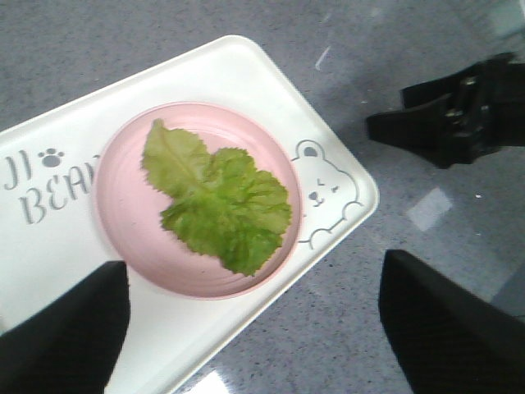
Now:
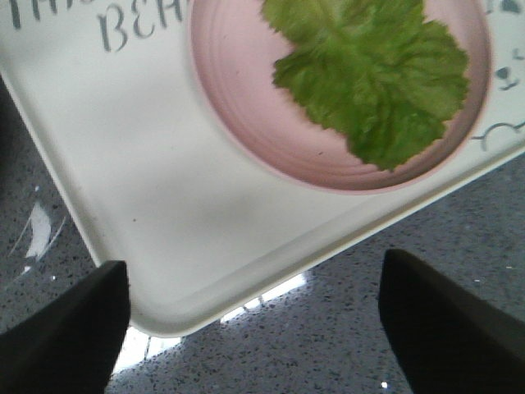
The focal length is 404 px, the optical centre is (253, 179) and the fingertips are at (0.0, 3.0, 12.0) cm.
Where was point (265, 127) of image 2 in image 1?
[159, 260]
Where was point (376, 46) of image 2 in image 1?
[229, 191]
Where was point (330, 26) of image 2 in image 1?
[196, 183]
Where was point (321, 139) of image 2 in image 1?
[201, 261]
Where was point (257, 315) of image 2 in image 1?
out of view
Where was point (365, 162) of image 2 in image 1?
[235, 272]
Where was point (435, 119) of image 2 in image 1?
[275, 234]
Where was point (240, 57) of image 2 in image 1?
[135, 213]
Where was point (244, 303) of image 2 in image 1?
out of view
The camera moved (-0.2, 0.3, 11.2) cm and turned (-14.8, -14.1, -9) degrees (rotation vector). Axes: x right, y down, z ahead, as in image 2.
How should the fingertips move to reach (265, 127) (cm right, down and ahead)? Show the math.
Same point in image 1: (159, 260)
Lens distortion: small
With the camera's turn undone = (159, 260) rotated by (14.8, 14.1, 9) degrees = (258, 146)
Shift in y = 146 - 127 = 19 px
Pixels from centre = 146 - 179 = -33 px
Depth = (focal length * move down - pixels from centre * move ahead) / shift = (404 * 0.3 - (-33) * 11.2) / 19 = (121.2 - (-369.6)) / 19 = 490.8 / 19 = 25.8 cm
Right of the camera = (x - centre x) * depth / focal length = (265 - 253) * 25.8 / 404 = 0.8 cm
Down from the camera = (y - centre y) * depth / focal length = (127 - 179) * 25.8 / 404 = -3.3 cm
Offset = (right, down, depth) - fingertips = (0.8, -3.3, 25.8) - (0.0, 3.0, 12.0) = (0.8, -6.3, 13.8) cm
If I closed now, would that point be between the fingertips? no
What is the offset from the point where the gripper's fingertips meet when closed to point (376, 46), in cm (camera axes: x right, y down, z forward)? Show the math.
Same point in image 1: (229, 191)
Lens distortion: small
With the camera's turn undone = (229, 191) rotated by (14.8, 14.1, 9) degrees = (337, 88)
Shift in y = 88 - 46 = 42 px
Pixels from centre = 88 - 179 = -91 px
Depth = (focal length * move down - pixels from centre * move ahead) / shift = (404 * 0.3 - (-91) * 11.2) / 42 = (121.2 - (-1019.2)) / 42 = 1140.4 / 42 = 27.2 cm
Right of the camera = (x - centre x) * depth / focal length = (376 - 253) * 27.2 / 404 = 8.3 cm
Down from the camera = (y - centre y) * depth / focal length = (46 - 179) * 27.2 / 404 = -9.0 cm
Offset = (right, down, depth) - fingertips = (8.3, -9.0, 27.2) - (0.0, 3.0, 12.0) = (8.3, -12.0, 15.2) cm
If I closed now, would that point be between the fingertips? no
